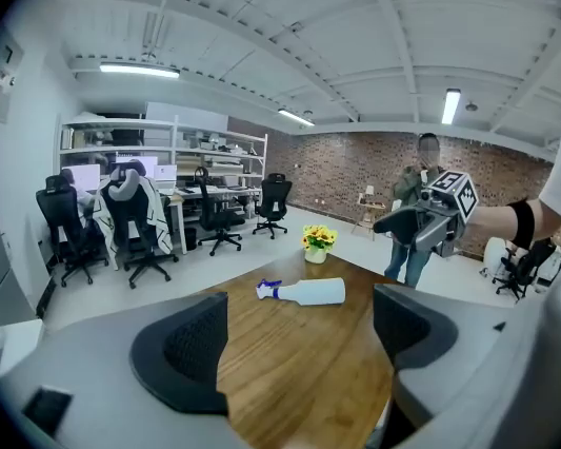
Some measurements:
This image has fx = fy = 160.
As for the surface at (401, 86) and the bottle seen at (315, 291), the farther away is the surface at (401, 86).
The surface at (305, 125) sits 13.6 ft from the camera.
The surface at (296, 176) lies at roughly 15.8 ft from the camera.
The photo places the surface at (231, 84) at a depth of 8.0 ft.
Measured from the camera, the surface at (389, 109) is 7.9 ft away.
The bottle seen at (315, 291) and the surface at (231, 84) sit about 12.1 ft from each other.
Of the surface at (354, 316) and the surface at (172, 167), the more remote from the camera is the surface at (172, 167).
